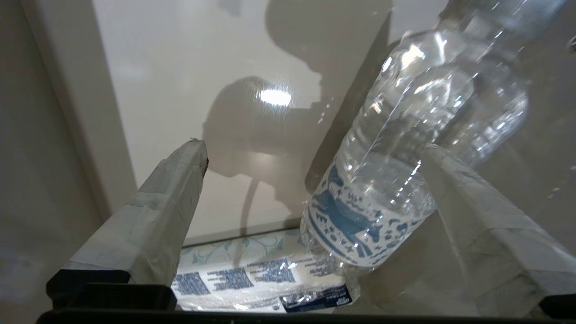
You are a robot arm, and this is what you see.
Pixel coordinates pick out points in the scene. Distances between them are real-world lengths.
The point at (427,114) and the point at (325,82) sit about 0.08 meters from each other.
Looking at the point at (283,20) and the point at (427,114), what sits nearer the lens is the point at (427,114).
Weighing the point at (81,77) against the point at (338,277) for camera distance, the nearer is the point at (81,77).
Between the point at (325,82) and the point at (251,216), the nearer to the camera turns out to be the point at (325,82).
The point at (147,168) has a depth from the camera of 0.25 meters.
